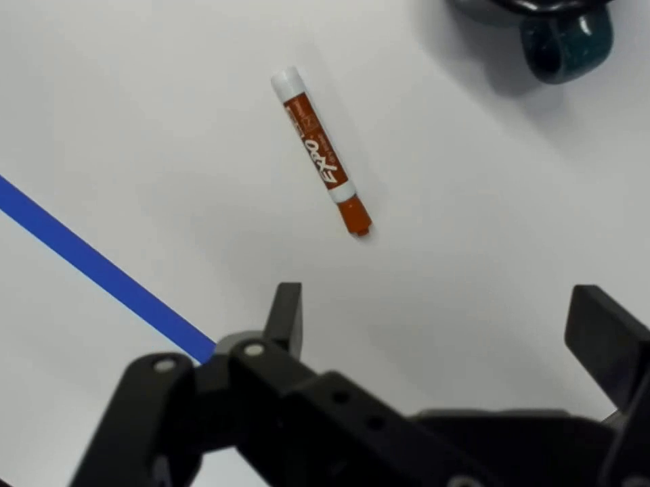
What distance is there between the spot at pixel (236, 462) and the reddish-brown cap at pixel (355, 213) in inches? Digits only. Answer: 10.2
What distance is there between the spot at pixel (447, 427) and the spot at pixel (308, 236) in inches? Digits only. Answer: 11.0
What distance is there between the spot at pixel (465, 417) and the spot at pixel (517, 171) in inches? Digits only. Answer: 10.7
